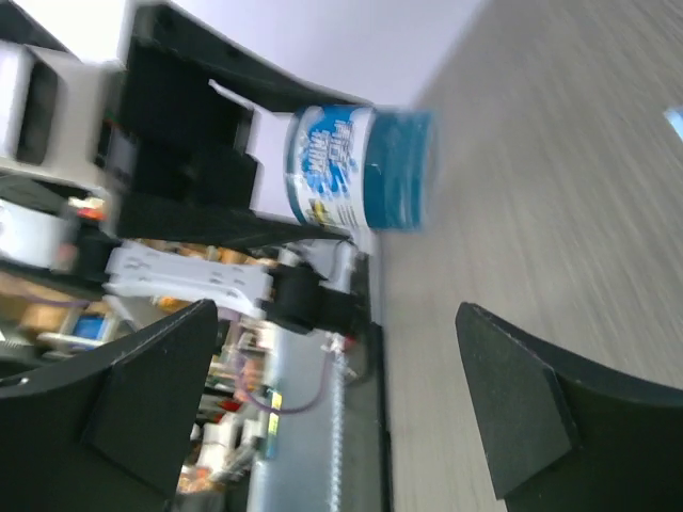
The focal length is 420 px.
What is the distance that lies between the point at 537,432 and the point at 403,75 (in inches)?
24.93

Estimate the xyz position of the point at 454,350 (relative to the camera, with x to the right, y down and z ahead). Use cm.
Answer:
(10.8, 9.3, 40.8)

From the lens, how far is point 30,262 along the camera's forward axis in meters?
0.462

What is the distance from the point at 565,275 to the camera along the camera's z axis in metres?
0.310

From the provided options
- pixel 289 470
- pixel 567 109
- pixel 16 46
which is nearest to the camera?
pixel 16 46

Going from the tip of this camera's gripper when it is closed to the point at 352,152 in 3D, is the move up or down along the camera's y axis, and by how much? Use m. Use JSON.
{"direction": "up", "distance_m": 0.068}

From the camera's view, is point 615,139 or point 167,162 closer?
point 167,162

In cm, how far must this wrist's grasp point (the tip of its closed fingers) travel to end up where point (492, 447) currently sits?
6.6

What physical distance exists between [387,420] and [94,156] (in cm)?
41.0

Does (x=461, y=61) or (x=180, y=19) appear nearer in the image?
(x=180, y=19)

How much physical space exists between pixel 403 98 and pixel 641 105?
0.421 m

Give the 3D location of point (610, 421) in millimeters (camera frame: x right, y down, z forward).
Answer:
(41, 25, 63)

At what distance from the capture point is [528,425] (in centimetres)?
9.1

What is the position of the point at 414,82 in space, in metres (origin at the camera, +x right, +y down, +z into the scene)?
(0.110, -0.267, 0.643)

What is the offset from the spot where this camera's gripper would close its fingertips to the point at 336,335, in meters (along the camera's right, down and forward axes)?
(-0.007, 0.105, 0.494)

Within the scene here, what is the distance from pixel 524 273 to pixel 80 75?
1.080 ft

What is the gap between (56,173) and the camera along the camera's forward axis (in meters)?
0.191

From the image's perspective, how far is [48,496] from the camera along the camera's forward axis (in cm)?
6.9

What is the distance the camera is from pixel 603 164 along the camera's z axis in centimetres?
30.5

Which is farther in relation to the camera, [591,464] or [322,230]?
[322,230]

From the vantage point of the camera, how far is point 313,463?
0.649 meters

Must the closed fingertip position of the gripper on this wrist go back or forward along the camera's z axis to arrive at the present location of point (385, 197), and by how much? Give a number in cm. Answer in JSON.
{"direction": "forward", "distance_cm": 5.3}

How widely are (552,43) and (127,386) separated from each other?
0.459 metres

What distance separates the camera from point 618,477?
2.52 inches

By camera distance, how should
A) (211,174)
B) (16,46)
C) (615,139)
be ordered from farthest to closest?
(615,139)
(211,174)
(16,46)

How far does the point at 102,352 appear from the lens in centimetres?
9.0

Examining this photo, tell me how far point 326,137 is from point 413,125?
4.3 cm
